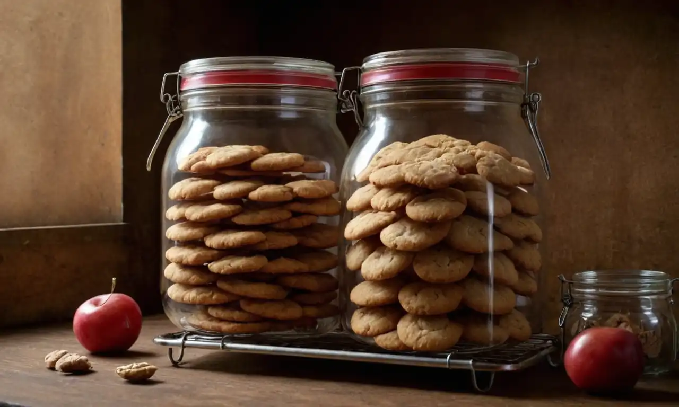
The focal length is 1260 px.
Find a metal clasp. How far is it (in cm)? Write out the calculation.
Location: (533, 118)
Edge pixels: (526, 62), (548, 178)
Span in the image = √((548 - 526)² + (178 - 62)²) = 118 px
Physical span ≈ 11.1 cm
Distance from the camera = focal length × physical span / span in the image = 1260 × 11.1 / 118 = 118.5 cm
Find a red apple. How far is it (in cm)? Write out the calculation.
Location: (604, 360)
Edge pixels: (564, 361), (644, 358)
Span in the image = √((644 - 564)² + (361 - 358)²) = 80 px
Physical span ≈ 6.7 cm
Distance from the camera = focal length × physical span / span in the image = 1260 × 6.7 / 80 = 105.5 cm
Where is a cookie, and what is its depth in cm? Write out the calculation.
Location: (226, 325)
Edge pixels: (186, 321), (269, 329)
Span in the image = √((269 - 186)² + (329 - 321)²) = 83 px
Physical span ≈ 7.6 cm
Distance from the camera = focal length × physical span / span in the image = 1260 × 7.6 / 83 = 115.4 cm
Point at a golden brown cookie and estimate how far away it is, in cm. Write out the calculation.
Location: (199, 294)
Edge pixels: (167, 292), (240, 298)
Span in the image = √((240 - 167)² + (298 - 292)²) = 73 px
Physical span ≈ 6.6 cm
Distance from the camera = focal length × physical span / span in the image = 1260 × 6.6 / 73 = 113.9 cm
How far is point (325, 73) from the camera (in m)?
1.231
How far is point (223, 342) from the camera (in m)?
1.138
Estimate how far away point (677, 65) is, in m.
1.334
